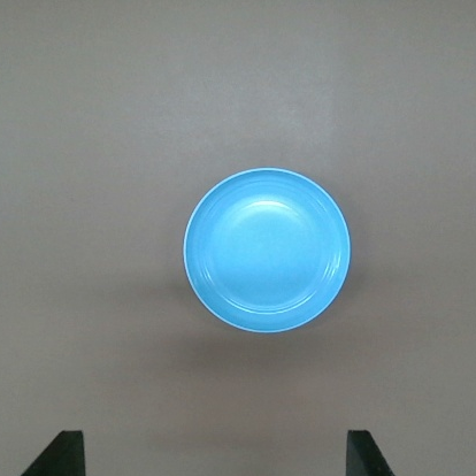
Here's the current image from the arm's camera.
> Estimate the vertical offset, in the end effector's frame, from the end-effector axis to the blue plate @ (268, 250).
up 2.2 inches
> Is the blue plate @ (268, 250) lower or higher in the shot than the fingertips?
higher
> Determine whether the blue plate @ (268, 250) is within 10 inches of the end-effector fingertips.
nope
